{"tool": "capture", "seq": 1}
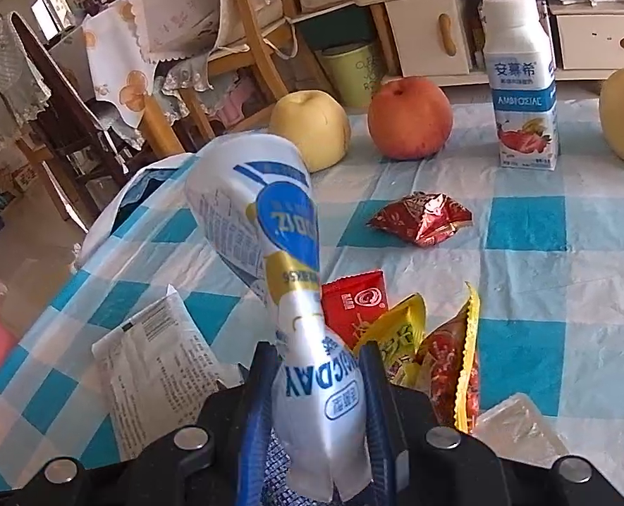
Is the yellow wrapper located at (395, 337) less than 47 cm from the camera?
yep
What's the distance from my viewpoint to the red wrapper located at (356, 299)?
24.7 cm
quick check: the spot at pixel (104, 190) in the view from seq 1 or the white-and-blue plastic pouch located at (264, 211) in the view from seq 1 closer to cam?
the white-and-blue plastic pouch located at (264, 211) in the view from seq 1
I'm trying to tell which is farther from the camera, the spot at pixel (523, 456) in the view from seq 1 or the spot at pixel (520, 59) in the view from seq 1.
the spot at pixel (520, 59) in the view from seq 1
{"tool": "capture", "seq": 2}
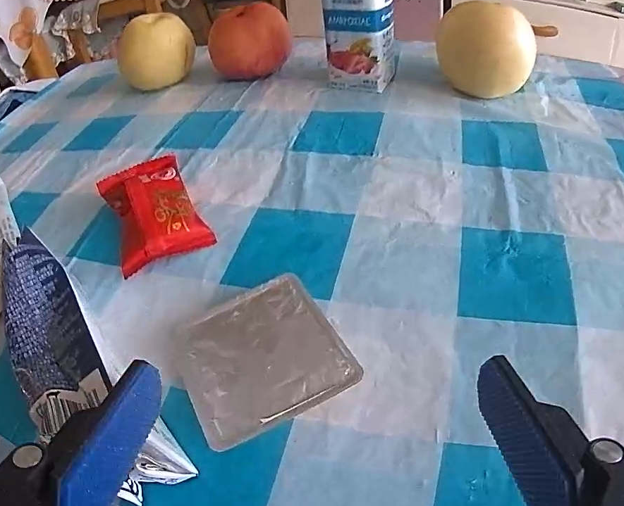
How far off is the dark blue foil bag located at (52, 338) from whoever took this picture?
13.1 cm
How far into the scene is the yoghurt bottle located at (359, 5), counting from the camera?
27.9 cm
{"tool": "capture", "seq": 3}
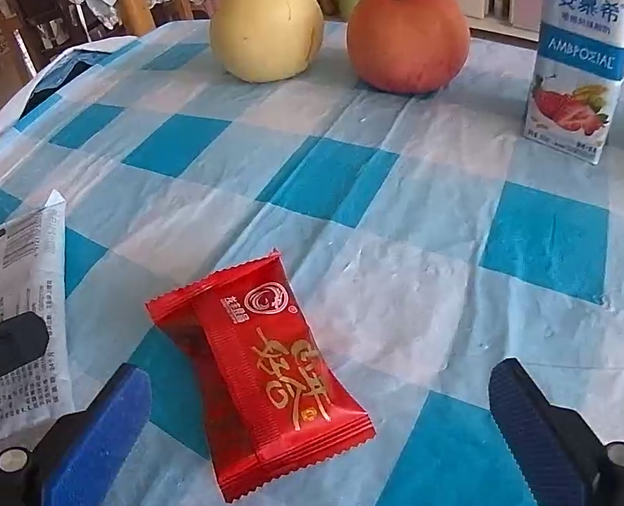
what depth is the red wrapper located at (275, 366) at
13.4 cm
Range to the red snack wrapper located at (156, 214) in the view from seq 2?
22.4 cm
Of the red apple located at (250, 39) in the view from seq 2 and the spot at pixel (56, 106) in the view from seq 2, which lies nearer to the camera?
the red apple located at (250, 39) in the view from seq 2
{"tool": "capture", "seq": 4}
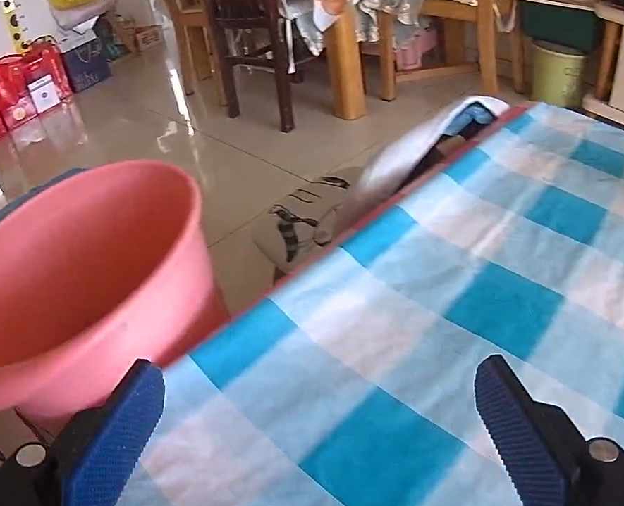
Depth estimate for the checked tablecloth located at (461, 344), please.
21.8 cm
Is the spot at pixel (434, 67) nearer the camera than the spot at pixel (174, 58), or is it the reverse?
the spot at pixel (434, 67)
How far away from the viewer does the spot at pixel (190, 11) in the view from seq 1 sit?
134.5 cm
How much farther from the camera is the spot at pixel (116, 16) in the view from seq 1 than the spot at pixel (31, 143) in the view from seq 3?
89.7 cm
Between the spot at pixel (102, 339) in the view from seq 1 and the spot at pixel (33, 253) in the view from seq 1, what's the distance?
214.9 cm
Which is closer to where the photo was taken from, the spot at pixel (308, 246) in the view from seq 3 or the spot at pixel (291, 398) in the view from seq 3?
the spot at pixel (291, 398) in the view from seq 3
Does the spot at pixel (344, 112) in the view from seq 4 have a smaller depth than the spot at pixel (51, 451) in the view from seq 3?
nope
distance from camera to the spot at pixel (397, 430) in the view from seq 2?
14.7 cm
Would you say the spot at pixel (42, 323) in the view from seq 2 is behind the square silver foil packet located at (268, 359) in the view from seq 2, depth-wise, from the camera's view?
nope
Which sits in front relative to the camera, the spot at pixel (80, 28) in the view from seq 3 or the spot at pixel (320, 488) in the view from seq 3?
the spot at pixel (320, 488) in the view from seq 3
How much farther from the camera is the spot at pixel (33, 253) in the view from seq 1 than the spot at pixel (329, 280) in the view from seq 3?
182.4 cm
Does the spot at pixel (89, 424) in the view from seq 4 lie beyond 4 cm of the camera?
yep
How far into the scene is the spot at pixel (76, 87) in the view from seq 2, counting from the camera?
45.9 cm
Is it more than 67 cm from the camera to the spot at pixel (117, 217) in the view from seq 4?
nope
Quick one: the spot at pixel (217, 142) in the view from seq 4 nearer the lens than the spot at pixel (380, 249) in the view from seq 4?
nope
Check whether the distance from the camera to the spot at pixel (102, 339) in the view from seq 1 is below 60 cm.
yep
